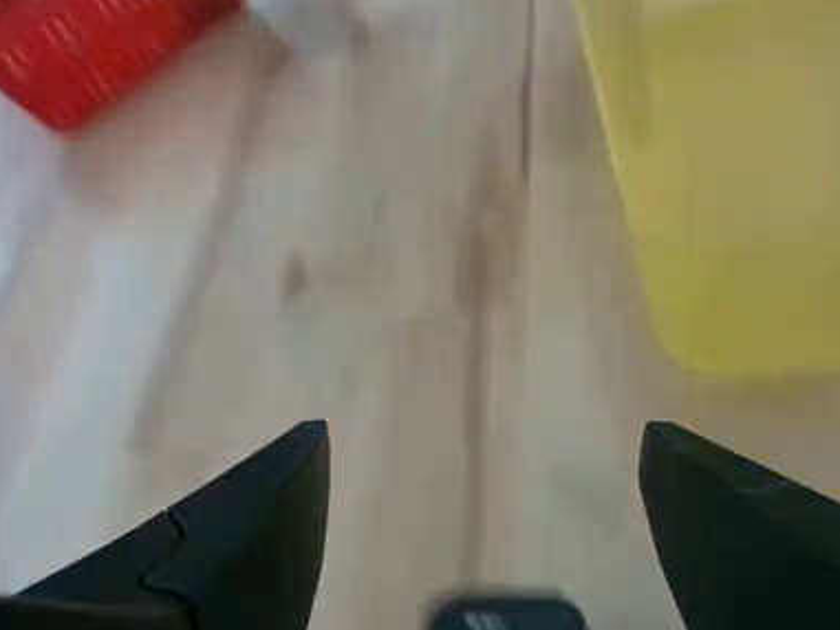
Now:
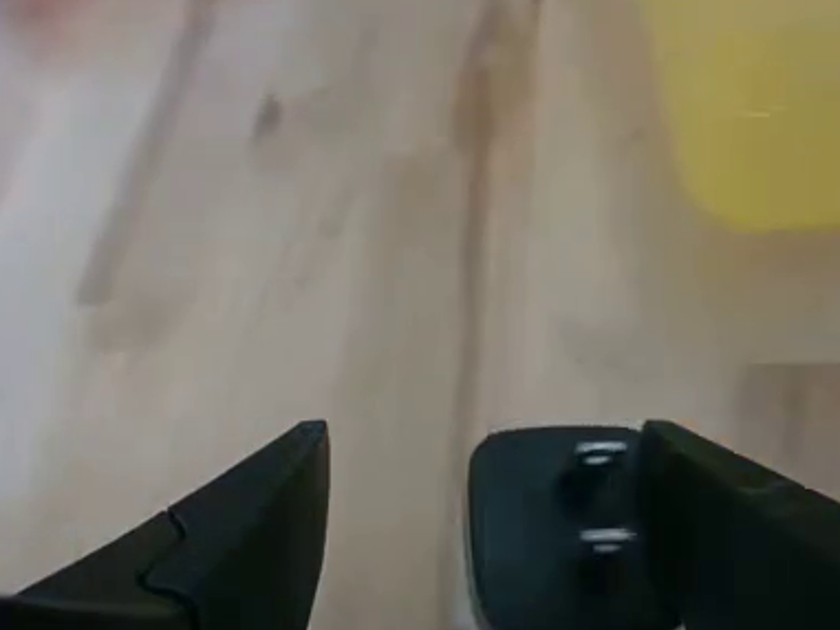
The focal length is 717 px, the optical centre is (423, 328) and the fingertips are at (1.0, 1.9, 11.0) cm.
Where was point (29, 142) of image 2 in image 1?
[85, 301]
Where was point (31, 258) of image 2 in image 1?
[87, 408]
